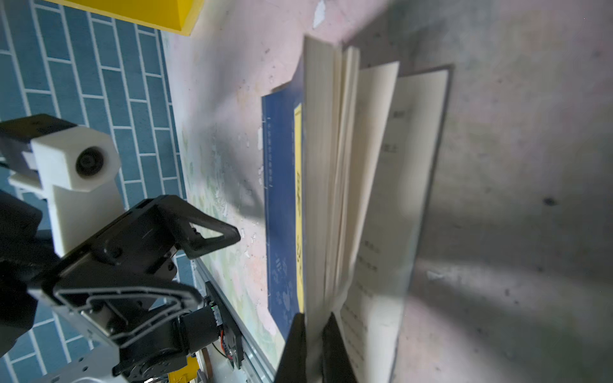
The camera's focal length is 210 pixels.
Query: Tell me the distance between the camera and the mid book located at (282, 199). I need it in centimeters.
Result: roughly 15.2 cm
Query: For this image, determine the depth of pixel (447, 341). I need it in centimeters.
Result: roughly 9.1 cm
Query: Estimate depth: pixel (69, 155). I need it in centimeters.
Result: roughly 12.2 cm
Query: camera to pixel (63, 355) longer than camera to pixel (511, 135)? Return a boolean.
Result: true
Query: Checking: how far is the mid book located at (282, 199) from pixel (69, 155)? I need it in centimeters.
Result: roughly 12.2 cm
